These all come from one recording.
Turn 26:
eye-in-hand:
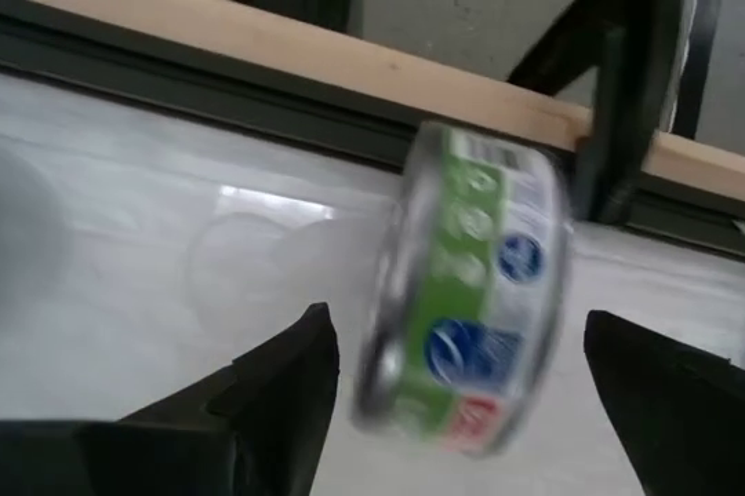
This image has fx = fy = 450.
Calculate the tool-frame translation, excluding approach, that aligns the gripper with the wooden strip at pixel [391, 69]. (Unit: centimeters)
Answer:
2.2 to the left / 6.0 up
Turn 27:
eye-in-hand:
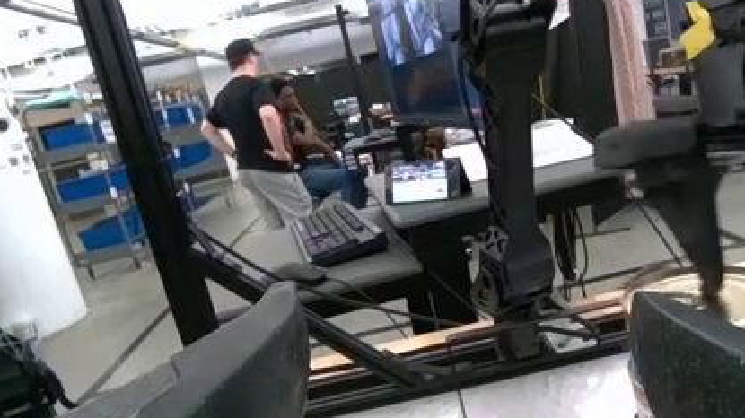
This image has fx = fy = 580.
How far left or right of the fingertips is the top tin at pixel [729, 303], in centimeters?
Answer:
15.1 to the right
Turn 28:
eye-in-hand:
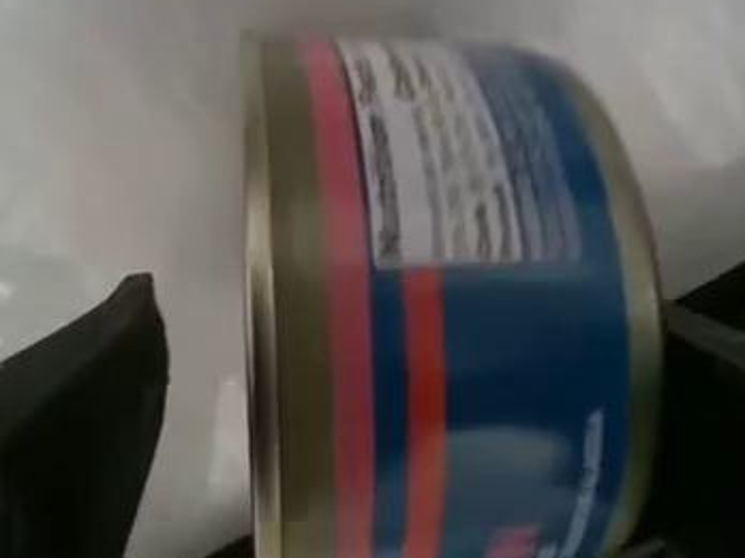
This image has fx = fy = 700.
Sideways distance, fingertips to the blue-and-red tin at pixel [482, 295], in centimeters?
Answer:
0.8 to the right
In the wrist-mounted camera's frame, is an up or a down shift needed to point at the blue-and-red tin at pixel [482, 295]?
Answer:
up
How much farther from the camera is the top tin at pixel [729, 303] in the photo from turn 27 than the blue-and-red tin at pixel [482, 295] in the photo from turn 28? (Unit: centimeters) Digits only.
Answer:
22.9
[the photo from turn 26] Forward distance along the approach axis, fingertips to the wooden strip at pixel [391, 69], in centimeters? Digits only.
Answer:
7.3
